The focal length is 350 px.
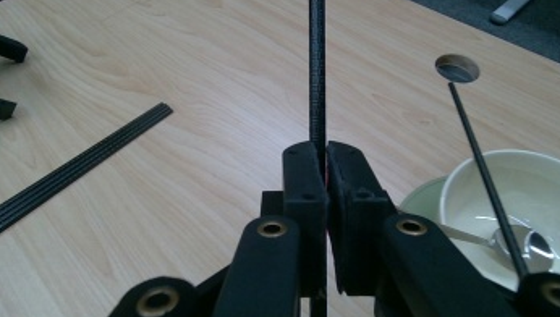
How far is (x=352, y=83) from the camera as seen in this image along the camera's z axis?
1.263 ft

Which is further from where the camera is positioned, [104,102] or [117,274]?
[104,102]

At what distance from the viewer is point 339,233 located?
8.1 centimetres

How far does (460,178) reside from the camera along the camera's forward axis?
23.8cm

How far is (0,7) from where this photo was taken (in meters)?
0.50

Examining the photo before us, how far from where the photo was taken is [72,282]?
27.5 cm

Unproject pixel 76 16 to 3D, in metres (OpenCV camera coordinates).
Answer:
(-0.276, -0.193, 0.476)

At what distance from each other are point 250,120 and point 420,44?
233 mm

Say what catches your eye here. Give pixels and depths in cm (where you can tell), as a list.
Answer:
- bowl [544, 194]: 24.9 cm
- shiny metal spoon [525, 238]: 24.4 cm
- thin black rod [316, 49]

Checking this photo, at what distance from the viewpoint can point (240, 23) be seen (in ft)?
1.49

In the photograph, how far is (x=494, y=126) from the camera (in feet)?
1.13

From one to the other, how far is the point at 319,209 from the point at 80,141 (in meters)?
0.35

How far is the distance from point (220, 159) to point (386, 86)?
0.640ft

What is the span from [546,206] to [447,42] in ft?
0.80

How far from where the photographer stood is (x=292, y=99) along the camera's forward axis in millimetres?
374

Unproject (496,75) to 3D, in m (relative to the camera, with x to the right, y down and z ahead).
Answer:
(0.244, -0.094, 0.385)

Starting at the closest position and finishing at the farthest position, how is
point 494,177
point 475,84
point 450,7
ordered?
1. point 494,177
2. point 475,84
3. point 450,7

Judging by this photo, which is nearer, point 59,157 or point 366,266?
point 366,266
